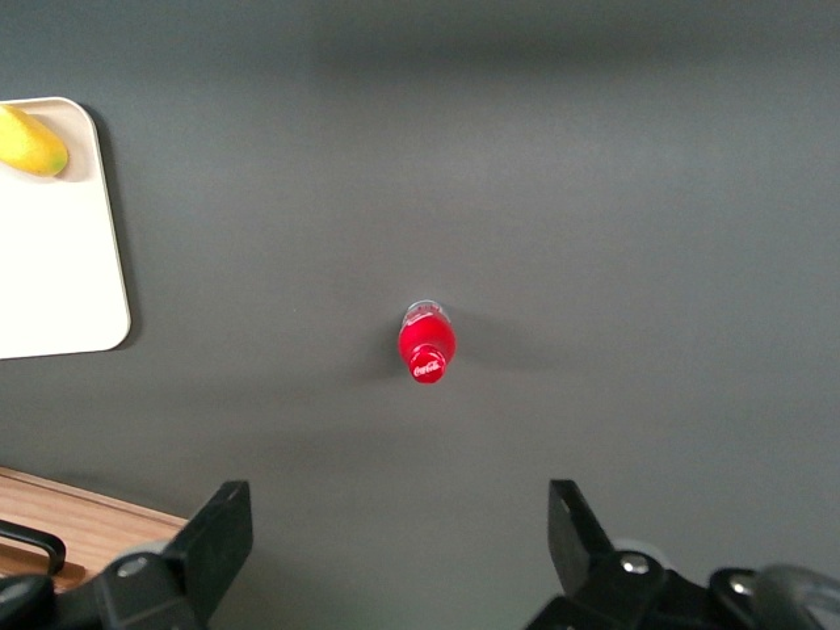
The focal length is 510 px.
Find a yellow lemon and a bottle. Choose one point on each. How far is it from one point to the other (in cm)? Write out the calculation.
Yellow lemon: at (33, 150), depth ≈ 49.0 cm
Bottle: at (427, 344), depth ≈ 40.0 cm
Gap across the image ≈ 42.7 cm
Depth gap = 49.0 - 40.0 = 9.0 cm
Straight-line distance = √(gap across the image² + depth gap²) = √(42.7² + 9.0²) = 43.6 cm
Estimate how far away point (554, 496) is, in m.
0.129
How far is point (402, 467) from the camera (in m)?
0.591
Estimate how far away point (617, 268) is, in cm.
55.9
